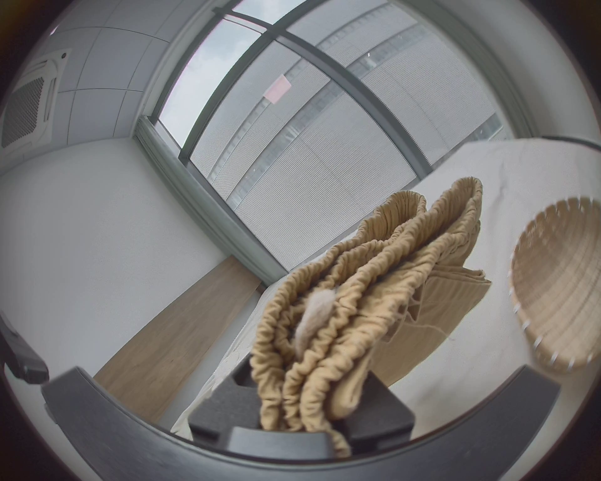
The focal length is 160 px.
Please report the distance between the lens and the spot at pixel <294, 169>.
44.1 inches

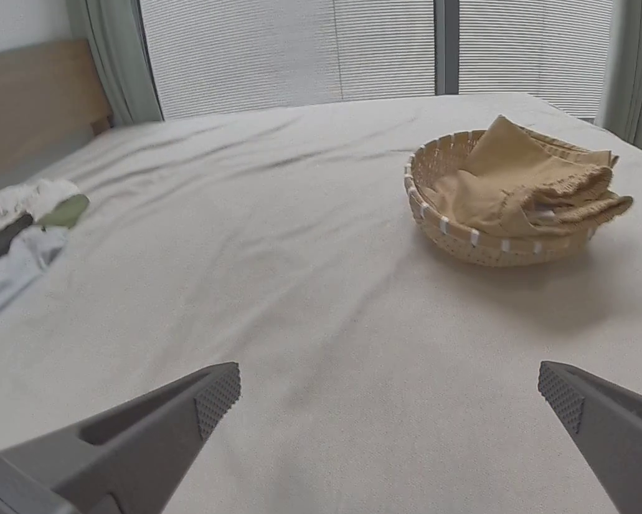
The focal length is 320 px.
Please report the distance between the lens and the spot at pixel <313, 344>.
12.1 inches

